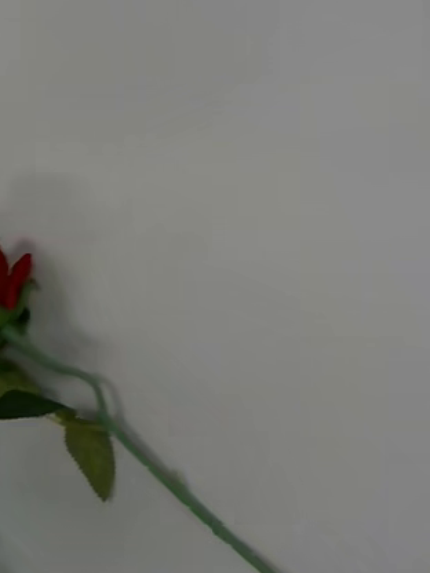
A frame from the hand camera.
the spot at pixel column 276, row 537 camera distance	294 mm
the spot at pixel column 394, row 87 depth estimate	257 mm
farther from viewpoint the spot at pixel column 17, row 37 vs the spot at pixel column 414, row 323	the spot at pixel column 17, row 37
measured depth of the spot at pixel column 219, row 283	294 mm
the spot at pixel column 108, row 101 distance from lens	310 mm
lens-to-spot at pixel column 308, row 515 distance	286 mm
